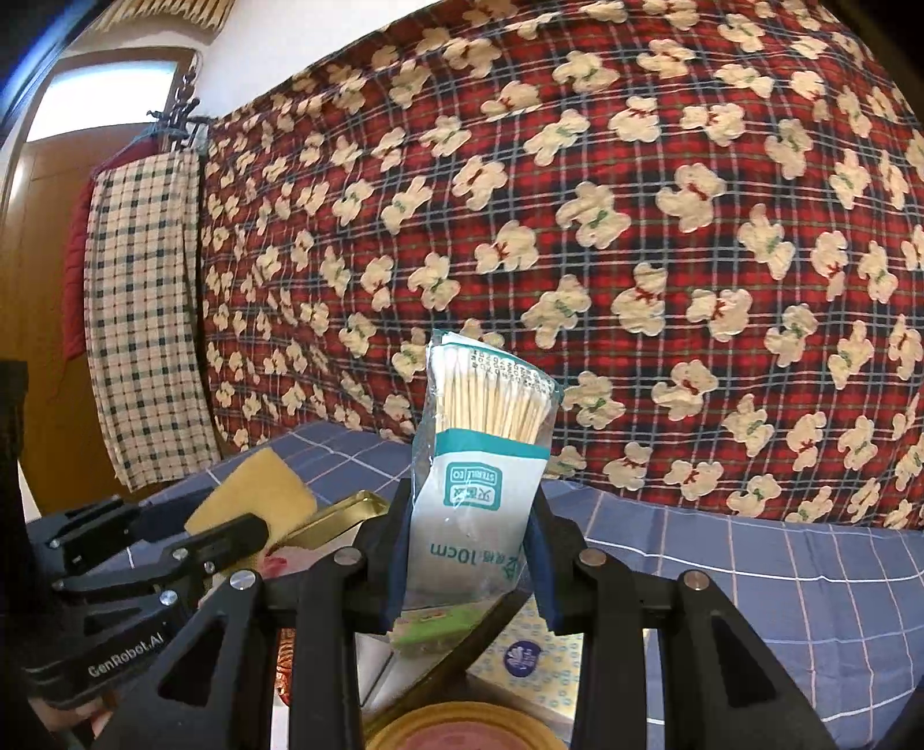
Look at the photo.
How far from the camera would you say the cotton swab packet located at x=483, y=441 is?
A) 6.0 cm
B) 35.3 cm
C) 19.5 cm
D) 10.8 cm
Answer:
D)
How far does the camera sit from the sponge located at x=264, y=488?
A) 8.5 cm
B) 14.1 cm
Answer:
B)
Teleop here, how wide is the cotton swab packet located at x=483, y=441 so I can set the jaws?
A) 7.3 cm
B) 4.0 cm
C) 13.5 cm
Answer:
B)
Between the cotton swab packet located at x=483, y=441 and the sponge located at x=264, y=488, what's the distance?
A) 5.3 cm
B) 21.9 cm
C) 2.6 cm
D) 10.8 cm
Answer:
D)
